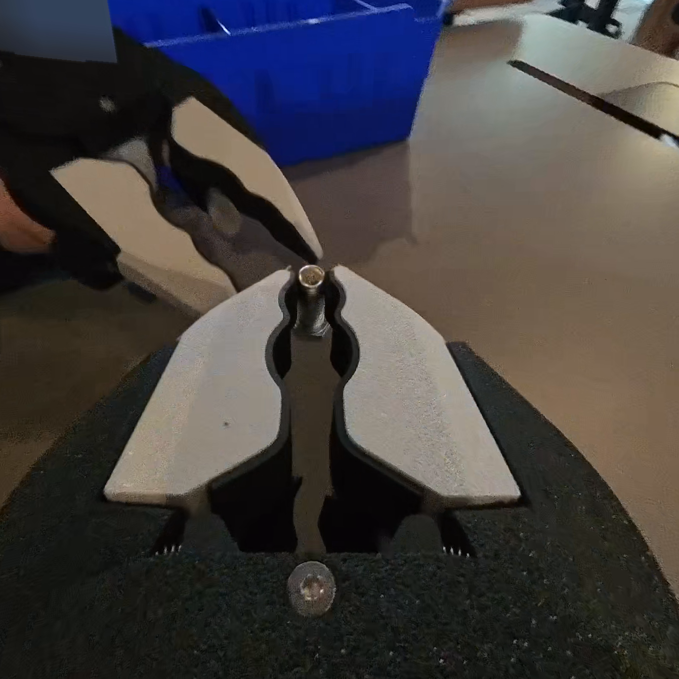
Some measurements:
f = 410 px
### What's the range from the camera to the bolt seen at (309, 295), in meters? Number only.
0.14

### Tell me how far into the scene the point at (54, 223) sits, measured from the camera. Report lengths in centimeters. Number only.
14

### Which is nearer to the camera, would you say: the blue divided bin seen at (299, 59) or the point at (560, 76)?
blue divided bin seen at (299, 59)

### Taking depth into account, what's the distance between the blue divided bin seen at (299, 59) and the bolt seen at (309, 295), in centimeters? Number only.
21

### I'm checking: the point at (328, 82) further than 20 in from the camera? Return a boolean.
false

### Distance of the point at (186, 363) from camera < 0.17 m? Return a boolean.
true

